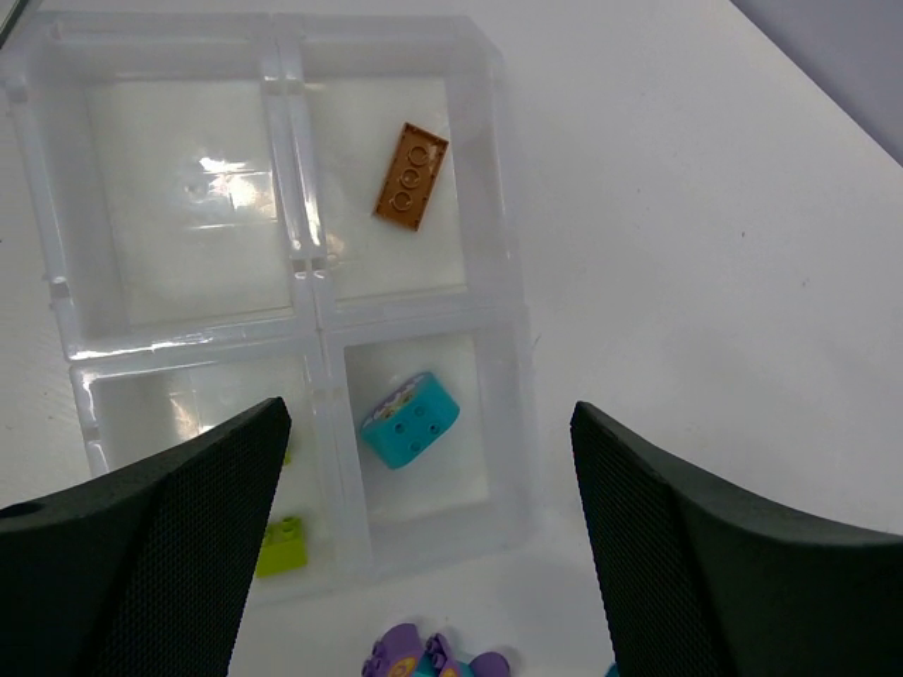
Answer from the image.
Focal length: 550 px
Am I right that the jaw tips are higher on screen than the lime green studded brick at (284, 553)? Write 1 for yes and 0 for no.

1

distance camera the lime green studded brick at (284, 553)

349 mm

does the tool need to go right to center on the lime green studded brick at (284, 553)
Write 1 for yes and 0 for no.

0

